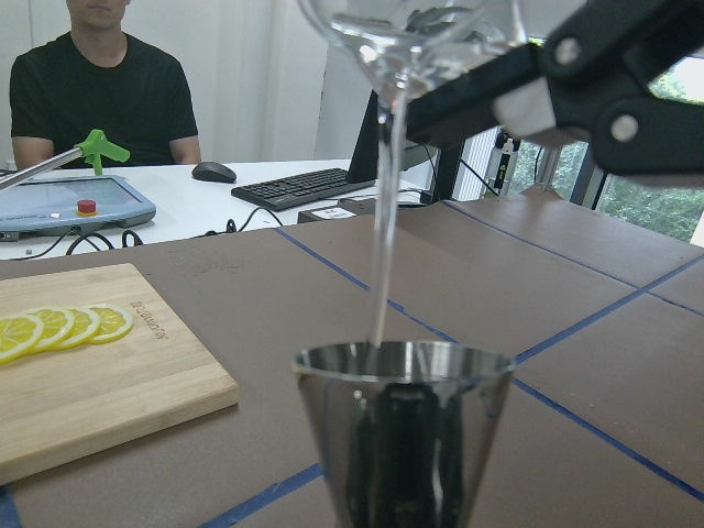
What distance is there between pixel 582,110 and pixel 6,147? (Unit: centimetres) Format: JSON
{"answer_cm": 257.7}
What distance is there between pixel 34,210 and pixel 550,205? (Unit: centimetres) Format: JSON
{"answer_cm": 103.5}
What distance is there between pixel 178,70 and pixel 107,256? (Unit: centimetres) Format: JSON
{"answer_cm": 109.2}
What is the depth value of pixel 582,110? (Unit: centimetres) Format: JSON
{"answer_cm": 10.7}
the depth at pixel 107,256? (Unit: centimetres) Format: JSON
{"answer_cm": 58.8}
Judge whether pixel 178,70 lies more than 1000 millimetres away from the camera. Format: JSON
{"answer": true}
